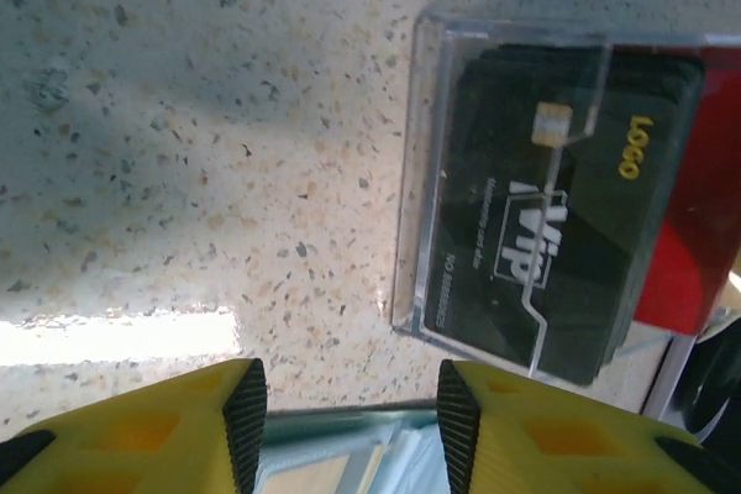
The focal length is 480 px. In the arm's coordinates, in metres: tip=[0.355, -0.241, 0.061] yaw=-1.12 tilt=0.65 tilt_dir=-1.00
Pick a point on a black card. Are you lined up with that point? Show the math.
Black card: at (553, 245)
Where the gripper would land if lowered straight down: (245, 278)
Error right in the image ≈ 0.074 m
Error up in the image ≈ 0.005 m
Image right, in the arm's axes = (cos(yaw), sin(yaw)) = (cos(-1.12), sin(-1.12)) = (0.436, -0.900)
Image up, in the arm's axes = (-sin(yaw), cos(yaw)) = (0.900, 0.436)
Move = error right × image right + error up × image up = 0.074 × (0.436, -0.900) + 0.005 × (0.900, 0.436) = (0.037, -0.064) m
Goal = tip + move = (0.355, -0.241) + (0.037, -0.064) = (0.392, -0.305) m
Distance to move = √(0.037² + (-0.064)²) = 0.074 m
Lined up (within 0.02 m)? 0.074 ≥ 0.02, so no
